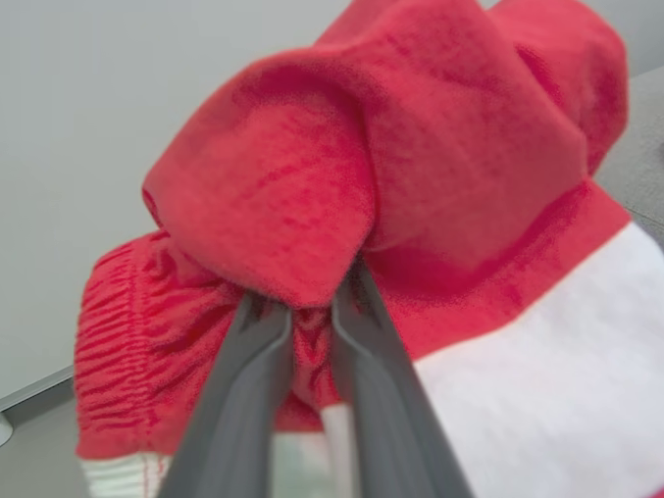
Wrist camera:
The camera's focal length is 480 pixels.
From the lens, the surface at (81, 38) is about 18.3 in away.
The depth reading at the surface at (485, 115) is 3.2 in.
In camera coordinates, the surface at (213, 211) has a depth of 3.6 in.
